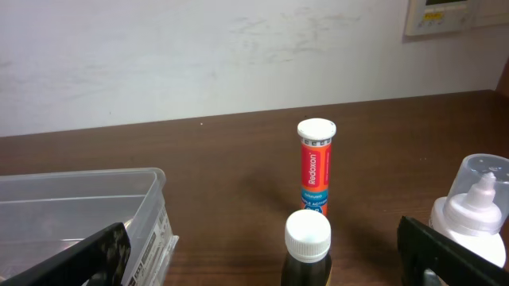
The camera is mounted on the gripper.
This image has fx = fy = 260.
<question>closest to fingertips? the white bottle / the container at (59, 206)</question>
<answer>Of the container at (59, 206) and the white bottle, the fingertips are closer to the white bottle.</answer>
